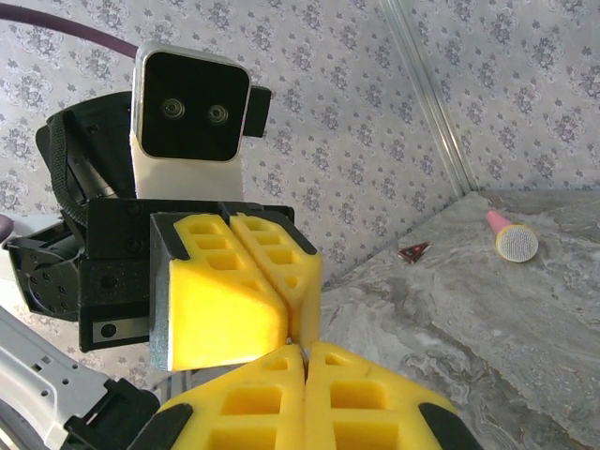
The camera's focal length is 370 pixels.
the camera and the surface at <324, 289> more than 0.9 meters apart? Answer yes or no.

No.

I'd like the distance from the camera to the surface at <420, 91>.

0.799 meters.

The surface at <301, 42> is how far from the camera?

0.711 meters.

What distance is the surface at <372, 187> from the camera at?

0.789 meters.

